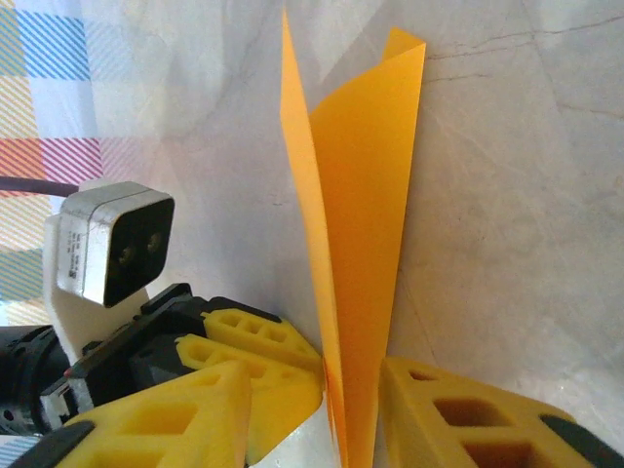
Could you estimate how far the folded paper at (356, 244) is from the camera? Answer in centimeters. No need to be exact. 14 centimeters
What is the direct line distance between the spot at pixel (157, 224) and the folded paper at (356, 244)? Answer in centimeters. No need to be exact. 9 centimeters
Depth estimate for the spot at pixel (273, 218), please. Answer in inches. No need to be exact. 8 inches
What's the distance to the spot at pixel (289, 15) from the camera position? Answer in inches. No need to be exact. 6 inches
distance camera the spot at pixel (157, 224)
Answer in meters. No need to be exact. 0.17 meters
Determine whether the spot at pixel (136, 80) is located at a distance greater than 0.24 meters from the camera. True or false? true
